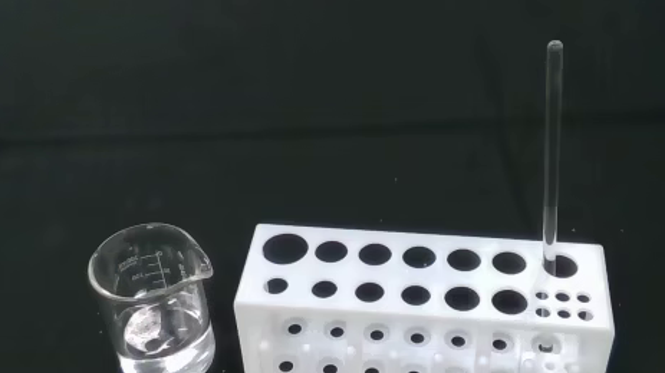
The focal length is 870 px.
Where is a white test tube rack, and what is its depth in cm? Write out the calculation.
Position in the image: (417, 349)
Endpoints: (236, 320), (609, 354)
Size in pixels = √((609 − 236)² + (354 − 320)²) = 375 px
Physical size ≈ 22.7 cm
Depth = focal length × physical size ÷ size in pixels = 870 × 22.7 ÷ 375 = 52.7 cm
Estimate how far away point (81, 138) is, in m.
0.809
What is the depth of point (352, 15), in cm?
95.9
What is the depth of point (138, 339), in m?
0.564
